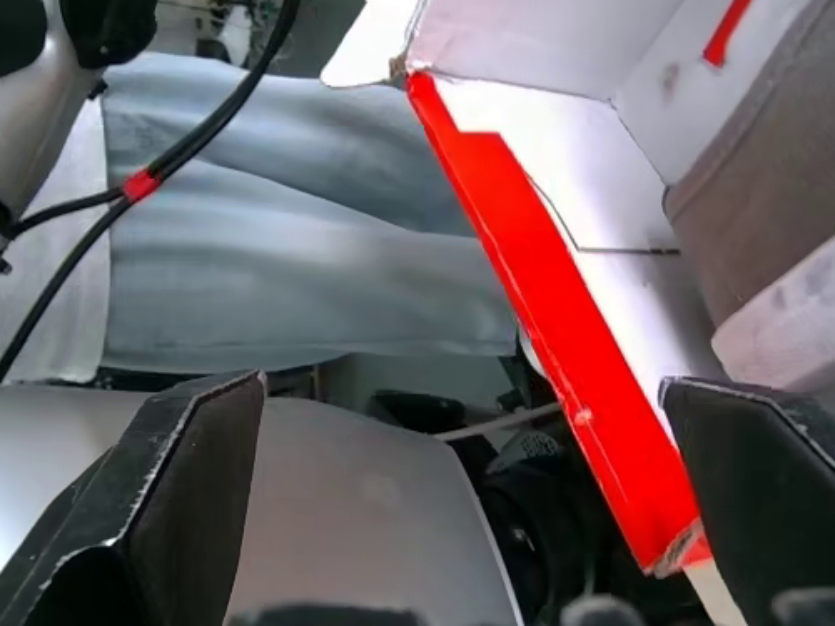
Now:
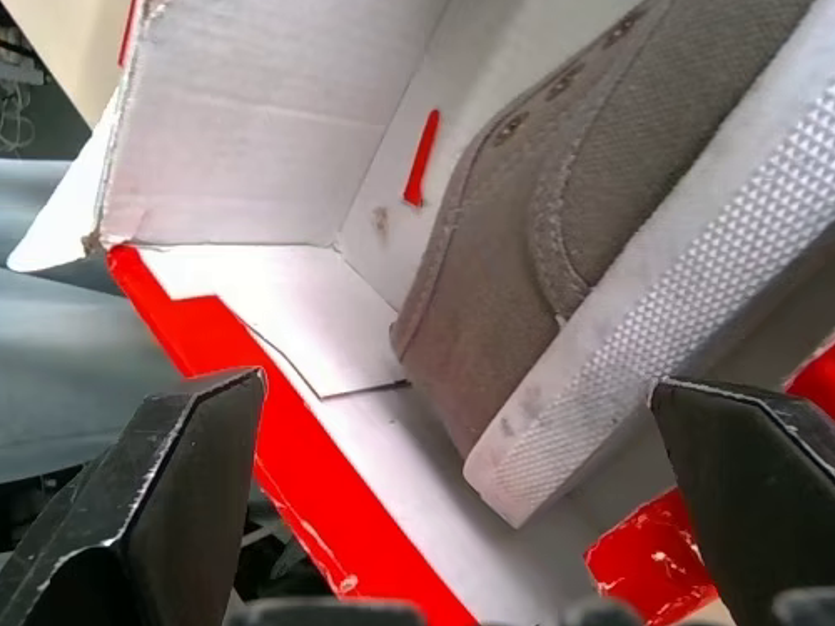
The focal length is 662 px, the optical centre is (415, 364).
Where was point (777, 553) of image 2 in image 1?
on the gripper
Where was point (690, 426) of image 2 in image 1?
on the gripper
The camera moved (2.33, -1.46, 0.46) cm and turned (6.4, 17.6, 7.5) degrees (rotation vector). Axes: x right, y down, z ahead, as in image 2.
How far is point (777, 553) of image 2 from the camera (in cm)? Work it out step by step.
Same point in image 1: it moves with the camera, so can't triangulate
Depth by eye ≈ 7.3 cm
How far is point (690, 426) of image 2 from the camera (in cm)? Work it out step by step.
Same point in image 1: it moves with the camera, so can't triangulate
Depth by eye ≈ 9.0 cm
